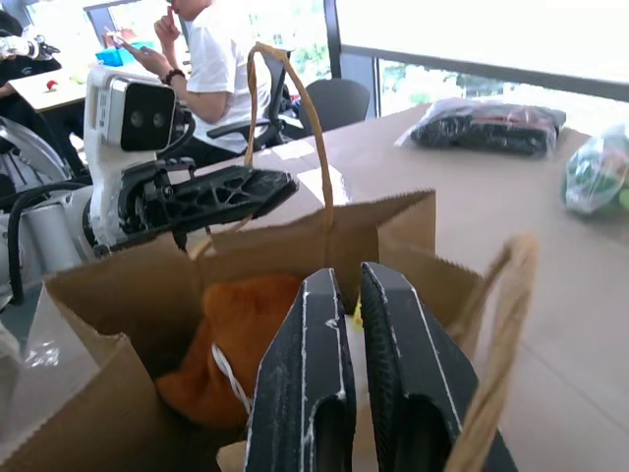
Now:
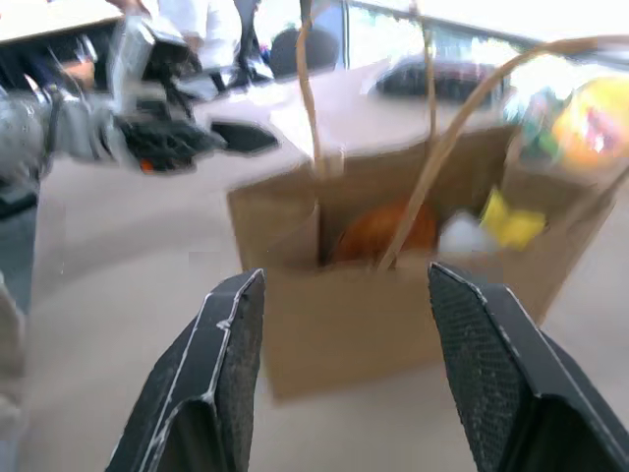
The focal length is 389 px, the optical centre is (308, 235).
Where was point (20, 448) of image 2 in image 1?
out of view
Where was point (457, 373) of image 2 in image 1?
on the gripper
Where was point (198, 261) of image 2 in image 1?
hidden
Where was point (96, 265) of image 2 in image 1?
hidden
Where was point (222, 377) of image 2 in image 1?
on the gripper
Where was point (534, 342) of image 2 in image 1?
on the gripper
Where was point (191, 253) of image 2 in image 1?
hidden
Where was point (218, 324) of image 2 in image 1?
on the gripper
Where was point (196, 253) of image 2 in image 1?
hidden
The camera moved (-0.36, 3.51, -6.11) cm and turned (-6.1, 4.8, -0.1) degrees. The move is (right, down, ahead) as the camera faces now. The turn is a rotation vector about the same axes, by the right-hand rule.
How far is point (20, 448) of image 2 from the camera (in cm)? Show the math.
Same point in image 1: out of view, so can't triangulate
Depth by eye: about 26.9 cm
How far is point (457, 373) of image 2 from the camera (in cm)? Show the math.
Same point in image 1: it moves with the camera, so can't triangulate
Depth by eye: about 8.4 cm
